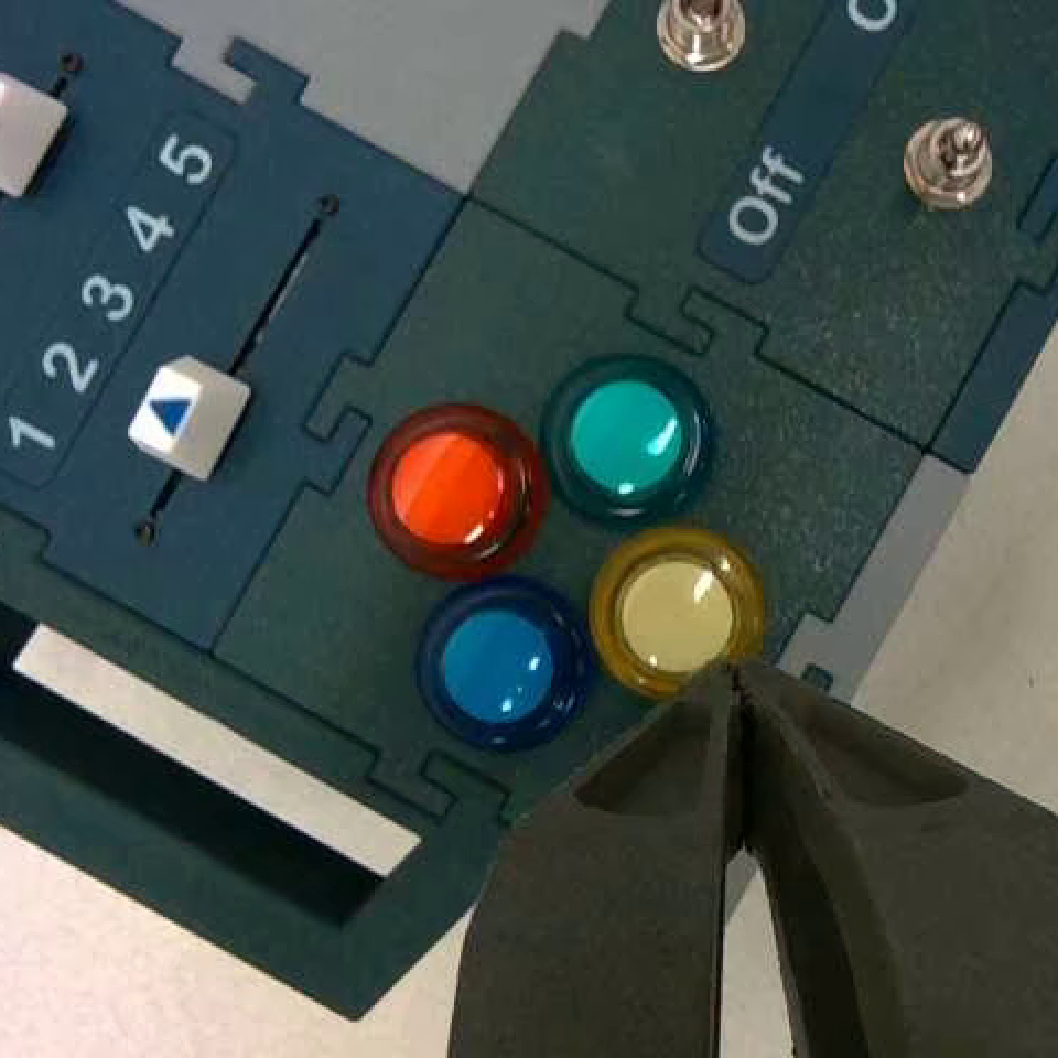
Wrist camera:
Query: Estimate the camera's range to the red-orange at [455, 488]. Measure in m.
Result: 0.173 m
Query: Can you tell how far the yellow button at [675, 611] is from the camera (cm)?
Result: 17.3 cm
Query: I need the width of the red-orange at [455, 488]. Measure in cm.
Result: 3.3 cm
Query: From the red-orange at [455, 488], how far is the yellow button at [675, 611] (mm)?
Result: 46 mm
